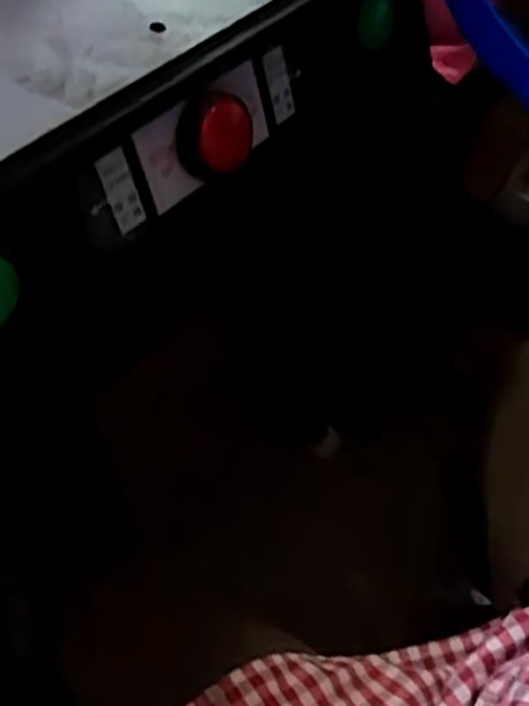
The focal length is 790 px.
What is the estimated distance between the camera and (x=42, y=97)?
332 millimetres

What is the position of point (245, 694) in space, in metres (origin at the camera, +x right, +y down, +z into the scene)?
(-0.011, 0.190, 0.459)

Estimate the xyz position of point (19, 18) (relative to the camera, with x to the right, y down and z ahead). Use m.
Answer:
(-0.116, -0.158, 0.355)

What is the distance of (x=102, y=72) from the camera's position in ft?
1.13

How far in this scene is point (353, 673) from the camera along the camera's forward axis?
0.50 metres

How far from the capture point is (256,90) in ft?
1.34

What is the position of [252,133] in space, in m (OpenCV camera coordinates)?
(-0.006, -0.117, 0.407)

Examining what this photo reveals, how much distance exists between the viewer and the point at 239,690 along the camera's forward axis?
46.0 centimetres

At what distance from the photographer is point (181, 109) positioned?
37.4 centimetres

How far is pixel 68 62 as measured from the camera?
34.5 cm

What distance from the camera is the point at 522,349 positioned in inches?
27.68

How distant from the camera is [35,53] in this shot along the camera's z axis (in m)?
0.34
